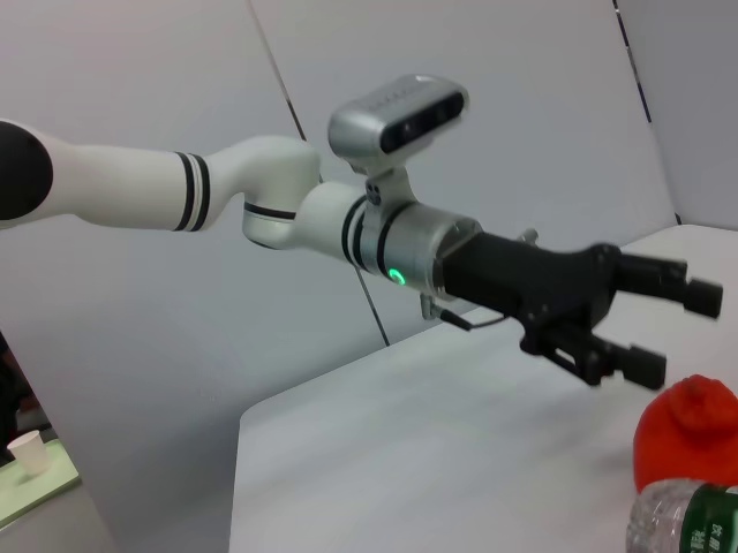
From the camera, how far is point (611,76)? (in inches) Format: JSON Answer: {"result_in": 33.6}
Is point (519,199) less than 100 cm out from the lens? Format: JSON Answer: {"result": true}
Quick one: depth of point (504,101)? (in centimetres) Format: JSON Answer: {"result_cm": 84.0}
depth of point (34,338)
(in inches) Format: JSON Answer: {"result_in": 31.3}
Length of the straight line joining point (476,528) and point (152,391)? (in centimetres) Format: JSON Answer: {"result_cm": 50.4}
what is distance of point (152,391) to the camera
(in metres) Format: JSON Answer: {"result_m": 0.830}
